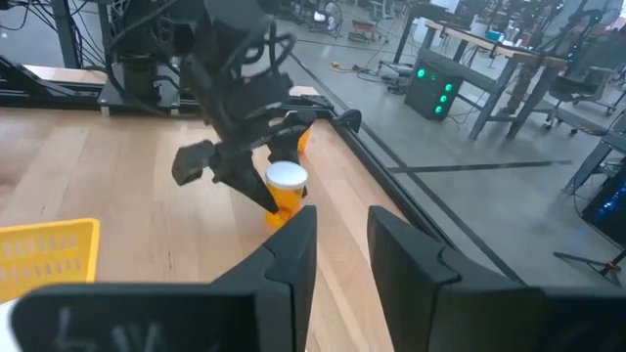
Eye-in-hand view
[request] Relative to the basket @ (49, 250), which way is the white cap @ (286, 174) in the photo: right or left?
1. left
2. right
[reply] 2
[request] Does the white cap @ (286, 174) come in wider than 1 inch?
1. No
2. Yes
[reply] 2
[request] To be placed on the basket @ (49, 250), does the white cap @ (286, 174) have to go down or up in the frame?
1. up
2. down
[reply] 2
